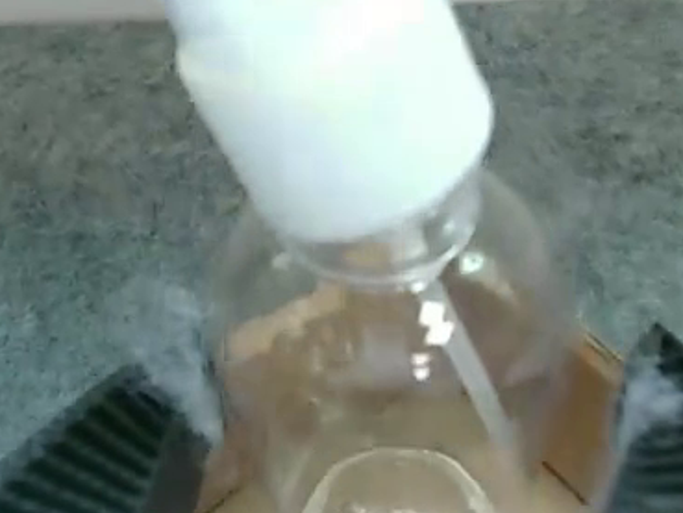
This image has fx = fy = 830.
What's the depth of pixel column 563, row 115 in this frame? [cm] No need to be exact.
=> ~23 cm
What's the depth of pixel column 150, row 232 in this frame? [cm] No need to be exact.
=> ~21 cm
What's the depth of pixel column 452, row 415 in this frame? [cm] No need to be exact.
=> ~10 cm
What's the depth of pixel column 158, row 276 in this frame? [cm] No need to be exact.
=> ~21 cm
